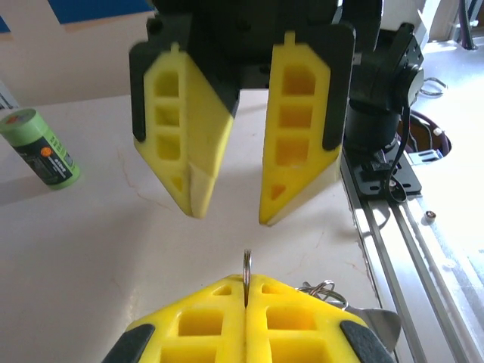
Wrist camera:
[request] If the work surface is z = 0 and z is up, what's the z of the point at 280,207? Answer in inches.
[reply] about 7.6 inches
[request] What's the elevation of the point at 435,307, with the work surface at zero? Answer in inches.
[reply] about 0.0 inches
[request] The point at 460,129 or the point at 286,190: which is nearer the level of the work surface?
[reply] the point at 460,129
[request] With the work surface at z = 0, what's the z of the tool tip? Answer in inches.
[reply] about 7.3 inches
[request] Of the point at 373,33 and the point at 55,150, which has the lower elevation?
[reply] the point at 55,150
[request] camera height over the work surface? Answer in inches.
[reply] about 10.9 inches
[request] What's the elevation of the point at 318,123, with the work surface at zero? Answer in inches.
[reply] about 8.5 inches
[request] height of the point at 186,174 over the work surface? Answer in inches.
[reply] about 7.9 inches
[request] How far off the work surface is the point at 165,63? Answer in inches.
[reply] about 9.2 inches
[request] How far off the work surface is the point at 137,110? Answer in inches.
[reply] about 8.6 inches
